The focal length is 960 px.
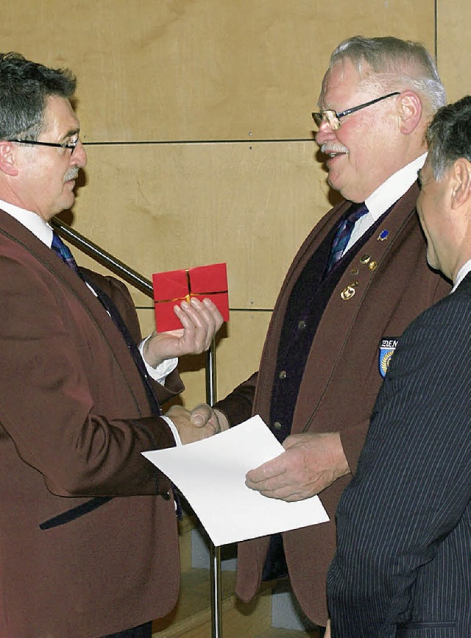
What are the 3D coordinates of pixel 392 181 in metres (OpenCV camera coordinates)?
(0.38, -0.34, 2.34)

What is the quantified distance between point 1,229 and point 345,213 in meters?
0.91

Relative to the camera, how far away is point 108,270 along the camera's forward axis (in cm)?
410

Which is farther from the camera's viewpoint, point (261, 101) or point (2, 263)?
point (261, 101)

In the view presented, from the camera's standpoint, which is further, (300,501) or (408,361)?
(300,501)

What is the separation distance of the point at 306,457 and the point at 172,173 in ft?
6.95

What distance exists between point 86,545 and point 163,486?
0.23 meters

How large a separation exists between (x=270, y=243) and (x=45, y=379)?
6.34ft

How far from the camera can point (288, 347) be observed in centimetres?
239

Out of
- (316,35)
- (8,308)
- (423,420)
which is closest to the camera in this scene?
(423,420)

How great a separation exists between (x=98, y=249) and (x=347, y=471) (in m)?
1.76

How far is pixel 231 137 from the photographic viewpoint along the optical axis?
12.8ft

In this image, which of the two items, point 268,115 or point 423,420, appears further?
point 268,115

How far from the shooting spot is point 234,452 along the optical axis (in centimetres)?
216

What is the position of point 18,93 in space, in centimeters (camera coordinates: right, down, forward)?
(-53, -55, 233)

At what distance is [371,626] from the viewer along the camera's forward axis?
1448mm

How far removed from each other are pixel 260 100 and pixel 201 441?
207 cm

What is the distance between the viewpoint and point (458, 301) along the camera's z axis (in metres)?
1.36

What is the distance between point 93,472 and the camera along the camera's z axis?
2137 mm

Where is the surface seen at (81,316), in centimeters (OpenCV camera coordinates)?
(-36, -1, 226)

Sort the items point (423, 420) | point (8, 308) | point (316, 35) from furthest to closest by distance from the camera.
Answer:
point (316, 35), point (8, 308), point (423, 420)

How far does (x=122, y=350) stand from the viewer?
7.77ft

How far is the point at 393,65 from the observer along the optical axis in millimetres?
2371
